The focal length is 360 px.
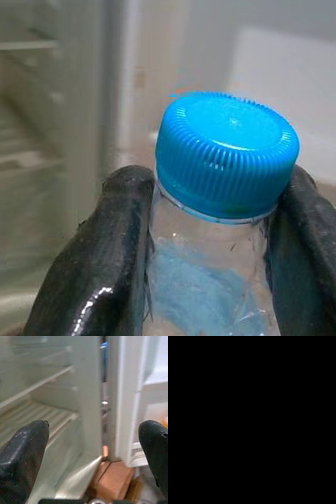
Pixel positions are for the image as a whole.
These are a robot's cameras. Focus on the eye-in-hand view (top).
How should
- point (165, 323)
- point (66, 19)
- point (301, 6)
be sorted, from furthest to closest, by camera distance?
point (66, 19) → point (301, 6) → point (165, 323)

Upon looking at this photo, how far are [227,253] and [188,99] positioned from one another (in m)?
0.038

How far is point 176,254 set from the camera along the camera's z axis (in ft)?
0.283

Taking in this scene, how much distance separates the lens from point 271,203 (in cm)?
7.6

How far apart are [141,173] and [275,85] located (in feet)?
0.915

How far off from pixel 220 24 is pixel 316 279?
29.7cm

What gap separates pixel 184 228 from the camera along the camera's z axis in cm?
8.1

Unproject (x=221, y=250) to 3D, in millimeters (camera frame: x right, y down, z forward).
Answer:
(12, 19, 83)

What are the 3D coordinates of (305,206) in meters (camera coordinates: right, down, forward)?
(0.028, 0.008, 0.072)

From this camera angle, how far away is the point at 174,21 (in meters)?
0.305

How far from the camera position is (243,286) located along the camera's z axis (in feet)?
0.299

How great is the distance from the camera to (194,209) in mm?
76

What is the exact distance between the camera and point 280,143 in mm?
75

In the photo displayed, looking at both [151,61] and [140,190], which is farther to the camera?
[151,61]

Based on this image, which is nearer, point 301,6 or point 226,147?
point 226,147

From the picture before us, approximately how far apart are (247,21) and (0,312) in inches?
21.55

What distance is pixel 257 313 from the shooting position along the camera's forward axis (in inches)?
3.82
